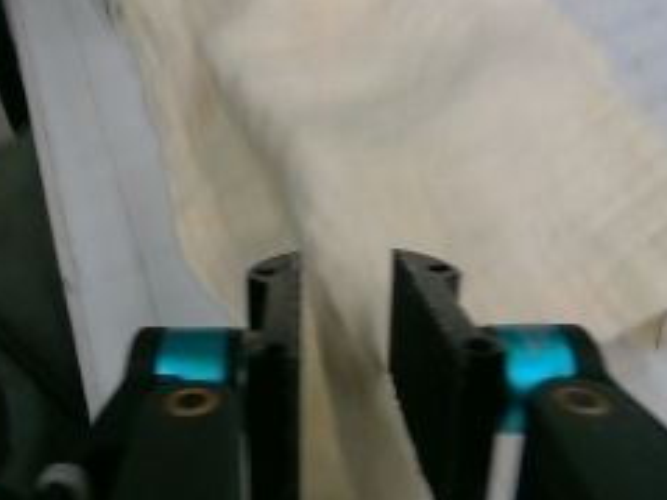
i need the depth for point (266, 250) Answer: roughly 0.190 m
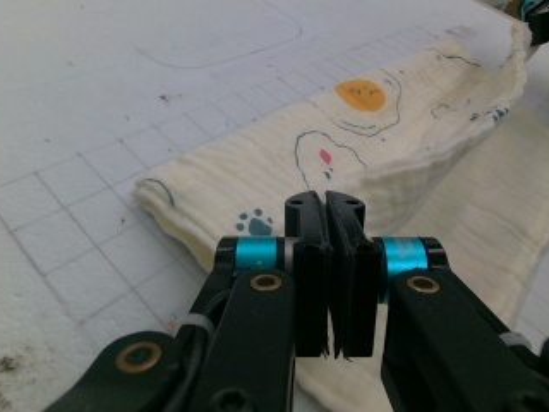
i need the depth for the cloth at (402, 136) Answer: roughly 0.238 m
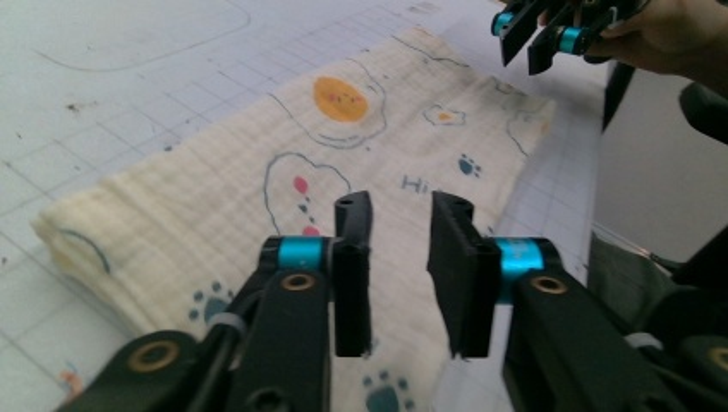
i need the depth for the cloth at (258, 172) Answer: roughly 0.168 m
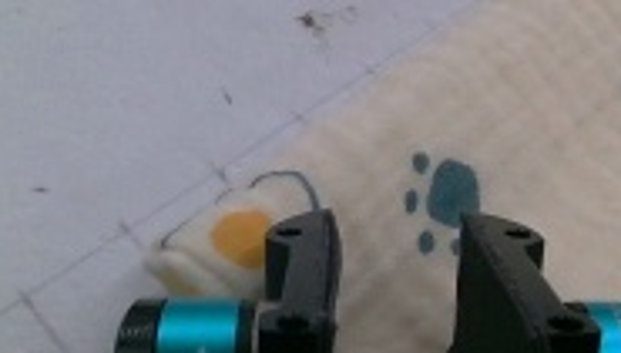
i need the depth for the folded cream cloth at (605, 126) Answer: roughly 0.115 m
